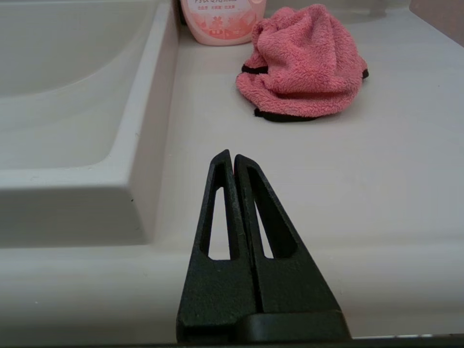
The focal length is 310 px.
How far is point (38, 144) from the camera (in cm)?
35.1
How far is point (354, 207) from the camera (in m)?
0.230
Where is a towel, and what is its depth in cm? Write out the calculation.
Pixel: (301, 63)
Opposite edges: (246, 99), (351, 35)
Apparent size = √((351 - 246)² + (99 - 35)²) = 123 px
Real size ≈ 12.2 cm
Distance = focal length · real size / apparent size = 310 · 12.2 / 123 = 30.7 cm
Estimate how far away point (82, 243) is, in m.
0.207
